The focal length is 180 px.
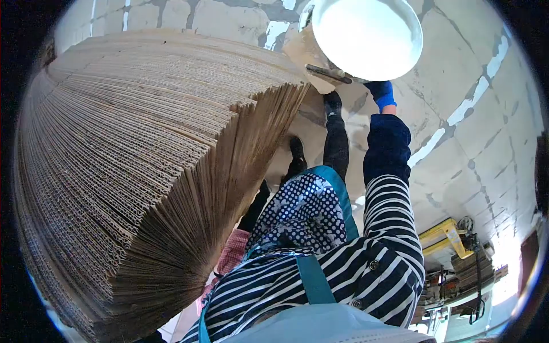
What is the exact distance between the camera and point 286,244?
462 millimetres

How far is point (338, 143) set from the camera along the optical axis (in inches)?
27.48

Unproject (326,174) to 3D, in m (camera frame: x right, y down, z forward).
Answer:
(0.161, -0.004, 0.598)

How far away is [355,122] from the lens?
2.881ft

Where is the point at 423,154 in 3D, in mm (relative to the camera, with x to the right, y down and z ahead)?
(909, -136, 837)

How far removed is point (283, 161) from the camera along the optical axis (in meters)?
1.082

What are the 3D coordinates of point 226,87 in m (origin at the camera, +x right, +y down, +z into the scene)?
(-0.083, -0.136, 0.240)

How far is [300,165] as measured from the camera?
109.7 cm

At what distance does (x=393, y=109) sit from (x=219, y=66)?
0.462m

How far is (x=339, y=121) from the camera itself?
76.6 cm

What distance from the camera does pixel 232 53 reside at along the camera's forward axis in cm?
46.5

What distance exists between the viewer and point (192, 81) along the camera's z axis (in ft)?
0.741

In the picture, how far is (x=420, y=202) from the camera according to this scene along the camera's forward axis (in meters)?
1.143
